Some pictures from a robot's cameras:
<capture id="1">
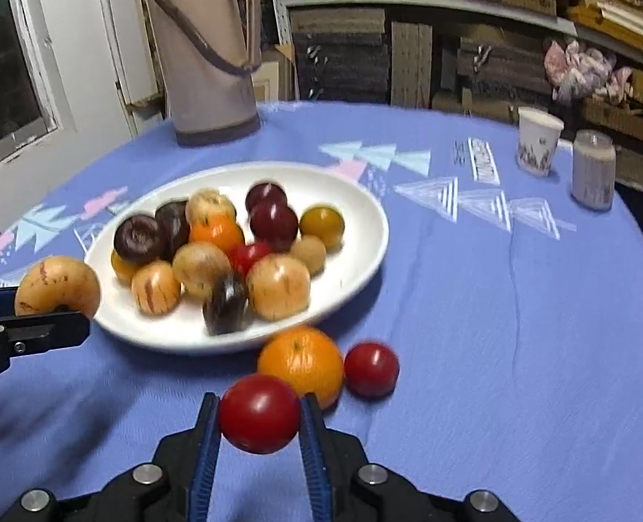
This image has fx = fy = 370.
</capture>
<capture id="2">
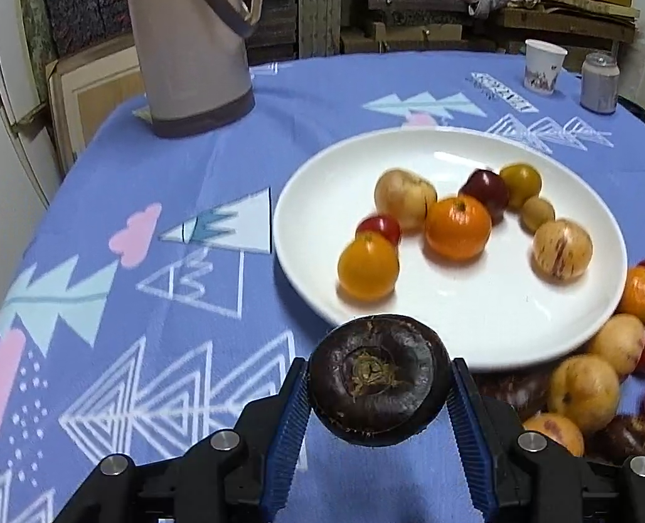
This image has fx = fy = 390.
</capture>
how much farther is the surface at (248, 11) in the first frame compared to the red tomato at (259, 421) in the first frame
The gap is 15.2 inches.
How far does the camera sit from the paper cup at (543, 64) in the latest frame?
19.1 inches.
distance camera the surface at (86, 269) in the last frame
It's roughly 11.9 inches from the lens.
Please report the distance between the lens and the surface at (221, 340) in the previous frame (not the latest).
Somewhere near 7.6 inches.
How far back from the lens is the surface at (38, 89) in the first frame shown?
About 42.1 inches from the camera.
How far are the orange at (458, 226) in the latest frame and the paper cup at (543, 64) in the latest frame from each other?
About 18.4 inches.
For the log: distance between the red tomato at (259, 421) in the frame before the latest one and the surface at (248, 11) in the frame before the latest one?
Looks like 23.7 inches.
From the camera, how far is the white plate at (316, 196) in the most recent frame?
About 11.9 inches.
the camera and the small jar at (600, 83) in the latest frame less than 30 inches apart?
yes
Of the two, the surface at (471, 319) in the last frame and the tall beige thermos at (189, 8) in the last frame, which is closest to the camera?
That's the surface at (471, 319) in the last frame.
